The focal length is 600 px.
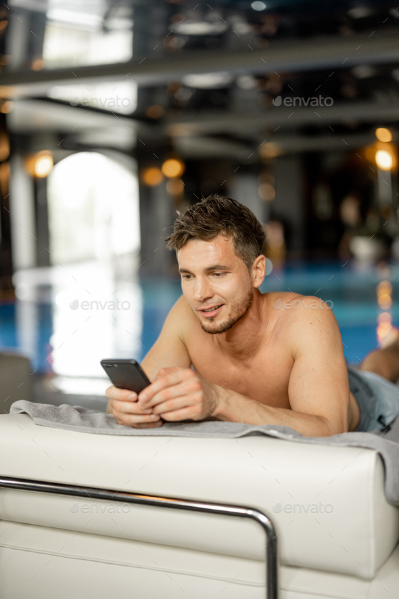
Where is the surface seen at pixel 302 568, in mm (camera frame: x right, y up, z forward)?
(210, -547, 1229)

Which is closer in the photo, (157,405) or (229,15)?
(157,405)

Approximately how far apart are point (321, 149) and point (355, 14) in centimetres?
1324

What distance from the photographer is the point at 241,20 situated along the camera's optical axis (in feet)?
20.5

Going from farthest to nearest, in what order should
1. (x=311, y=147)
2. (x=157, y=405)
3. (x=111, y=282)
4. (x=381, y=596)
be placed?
1. (x=311, y=147)
2. (x=111, y=282)
3. (x=157, y=405)
4. (x=381, y=596)

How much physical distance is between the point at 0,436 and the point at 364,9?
587cm

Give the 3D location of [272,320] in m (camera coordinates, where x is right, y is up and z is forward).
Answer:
(0.22, -0.06, 1.82)

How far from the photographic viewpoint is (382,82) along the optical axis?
1035cm

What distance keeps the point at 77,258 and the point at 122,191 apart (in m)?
2.38

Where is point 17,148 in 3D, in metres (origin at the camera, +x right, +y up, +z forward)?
(-4.21, 3.49, 13.95)

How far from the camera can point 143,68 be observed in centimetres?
713

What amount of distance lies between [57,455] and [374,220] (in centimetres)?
1986

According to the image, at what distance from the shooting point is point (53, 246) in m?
15.3

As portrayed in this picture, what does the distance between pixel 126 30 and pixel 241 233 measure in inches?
231

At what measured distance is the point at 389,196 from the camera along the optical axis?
20.2 metres

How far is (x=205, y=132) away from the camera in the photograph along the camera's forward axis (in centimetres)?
1569

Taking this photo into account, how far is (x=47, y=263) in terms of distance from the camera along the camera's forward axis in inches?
599

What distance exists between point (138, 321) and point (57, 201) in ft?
28.9

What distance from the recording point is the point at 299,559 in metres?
1.20

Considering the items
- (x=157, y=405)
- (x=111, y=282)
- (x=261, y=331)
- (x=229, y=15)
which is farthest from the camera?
(x=111, y=282)

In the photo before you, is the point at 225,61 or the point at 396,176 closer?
the point at 225,61

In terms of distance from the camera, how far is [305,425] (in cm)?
142

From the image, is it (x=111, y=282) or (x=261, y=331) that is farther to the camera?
(x=111, y=282)
